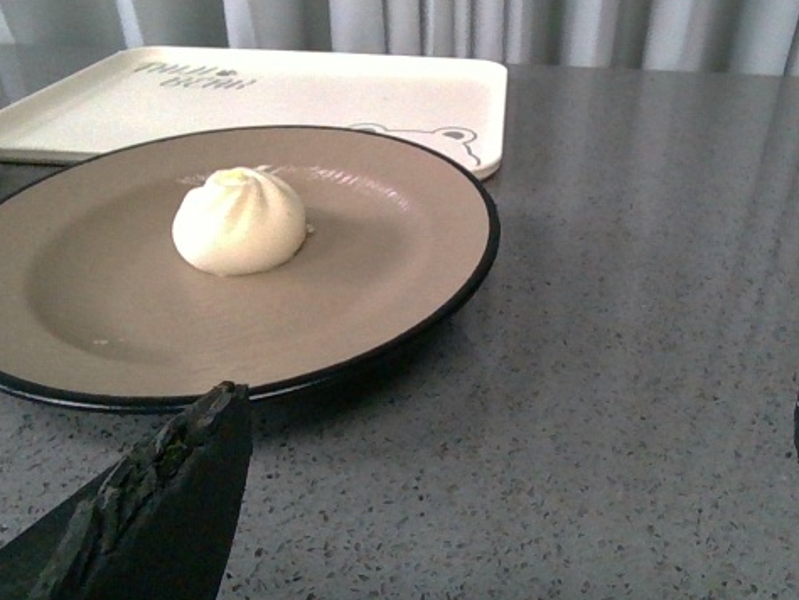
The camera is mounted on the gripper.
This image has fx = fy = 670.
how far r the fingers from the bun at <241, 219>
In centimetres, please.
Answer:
21.4 cm
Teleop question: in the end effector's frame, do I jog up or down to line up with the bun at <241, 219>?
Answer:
down
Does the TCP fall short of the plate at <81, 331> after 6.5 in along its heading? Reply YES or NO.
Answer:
NO
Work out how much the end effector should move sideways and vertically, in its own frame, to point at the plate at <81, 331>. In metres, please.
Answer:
0.152 m left; 0.086 m down
